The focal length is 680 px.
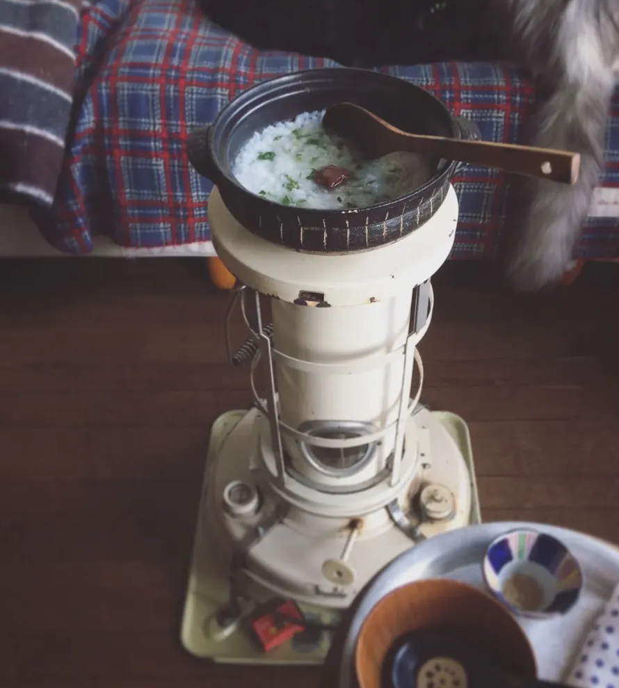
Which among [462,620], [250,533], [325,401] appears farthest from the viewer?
[250,533]

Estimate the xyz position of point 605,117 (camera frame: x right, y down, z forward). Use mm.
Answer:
(550, -420, 1259)

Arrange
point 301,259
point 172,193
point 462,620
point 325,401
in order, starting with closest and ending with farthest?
point 462,620 < point 301,259 < point 325,401 < point 172,193

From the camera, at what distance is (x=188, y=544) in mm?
1230

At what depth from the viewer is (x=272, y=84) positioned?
2.68 ft

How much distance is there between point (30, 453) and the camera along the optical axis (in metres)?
1.38

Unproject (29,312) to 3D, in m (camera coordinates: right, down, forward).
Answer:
(-0.69, -0.08, 1.67)

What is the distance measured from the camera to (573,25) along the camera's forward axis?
119 centimetres

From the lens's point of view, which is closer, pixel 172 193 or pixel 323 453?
pixel 323 453

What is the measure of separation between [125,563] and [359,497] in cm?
46

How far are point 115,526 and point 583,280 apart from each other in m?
1.23

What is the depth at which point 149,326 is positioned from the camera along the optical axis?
1.62m

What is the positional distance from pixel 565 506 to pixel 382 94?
0.84 metres

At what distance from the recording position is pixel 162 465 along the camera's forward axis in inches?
52.9

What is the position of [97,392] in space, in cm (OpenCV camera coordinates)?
(-46, 11, 148)

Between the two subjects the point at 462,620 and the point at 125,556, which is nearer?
the point at 462,620

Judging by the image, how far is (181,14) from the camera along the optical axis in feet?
4.84

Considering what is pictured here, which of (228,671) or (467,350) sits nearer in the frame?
(228,671)

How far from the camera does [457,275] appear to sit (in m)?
1.71

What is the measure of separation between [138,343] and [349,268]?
0.97 m

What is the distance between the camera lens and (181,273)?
68.9 inches

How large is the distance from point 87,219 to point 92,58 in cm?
36

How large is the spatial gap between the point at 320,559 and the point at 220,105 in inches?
33.8
